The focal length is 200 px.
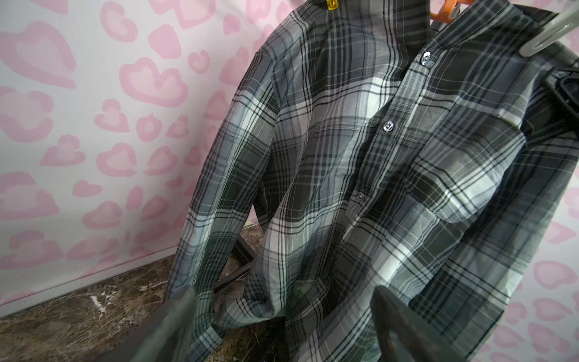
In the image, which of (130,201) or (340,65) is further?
(130,201)

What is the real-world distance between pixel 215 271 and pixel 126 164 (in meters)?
0.24

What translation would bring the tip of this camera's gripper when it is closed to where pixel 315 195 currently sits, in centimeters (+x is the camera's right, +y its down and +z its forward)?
(3.8, -3.4, 14.6)

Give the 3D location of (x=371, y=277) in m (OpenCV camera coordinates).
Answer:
(0.096, 0.099, 0.220)

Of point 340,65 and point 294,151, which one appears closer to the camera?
point 340,65

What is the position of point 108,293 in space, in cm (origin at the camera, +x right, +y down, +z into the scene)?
(-33.5, 20.3, 38.8)

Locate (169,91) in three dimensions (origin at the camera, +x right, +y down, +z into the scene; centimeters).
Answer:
(-19.3, -14.2, 34.5)

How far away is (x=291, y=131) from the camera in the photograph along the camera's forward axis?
0.898 ft

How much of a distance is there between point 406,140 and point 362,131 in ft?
0.17

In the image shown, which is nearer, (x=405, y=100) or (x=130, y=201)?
(x=405, y=100)

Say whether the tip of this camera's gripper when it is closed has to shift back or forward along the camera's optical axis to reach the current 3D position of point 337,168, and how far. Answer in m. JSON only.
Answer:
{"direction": "forward", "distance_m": 0.145}

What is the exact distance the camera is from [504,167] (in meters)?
0.19

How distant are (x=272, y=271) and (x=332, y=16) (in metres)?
0.29

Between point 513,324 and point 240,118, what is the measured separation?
35.17 inches

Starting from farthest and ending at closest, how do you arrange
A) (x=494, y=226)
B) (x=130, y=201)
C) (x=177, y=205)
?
(x=177, y=205)
(x=130, y=201)
(x=494, y=226)

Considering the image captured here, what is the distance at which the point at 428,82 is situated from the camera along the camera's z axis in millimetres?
224

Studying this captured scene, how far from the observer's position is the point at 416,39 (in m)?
0.22

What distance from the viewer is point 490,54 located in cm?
20.1

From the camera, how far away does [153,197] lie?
431 millimetres

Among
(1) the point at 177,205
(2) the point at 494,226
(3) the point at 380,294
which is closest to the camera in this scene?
(3) the point at 380,294

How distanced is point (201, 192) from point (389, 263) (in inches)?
8.79

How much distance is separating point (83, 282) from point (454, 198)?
60.0 cm

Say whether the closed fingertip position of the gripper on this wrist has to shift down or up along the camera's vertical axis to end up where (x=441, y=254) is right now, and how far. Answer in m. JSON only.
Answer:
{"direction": "down", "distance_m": 0.021}

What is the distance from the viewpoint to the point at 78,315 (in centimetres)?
34.3

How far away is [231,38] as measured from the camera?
1.232 feet

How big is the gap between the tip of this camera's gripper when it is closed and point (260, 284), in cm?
17.2

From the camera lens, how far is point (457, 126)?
20.8cm
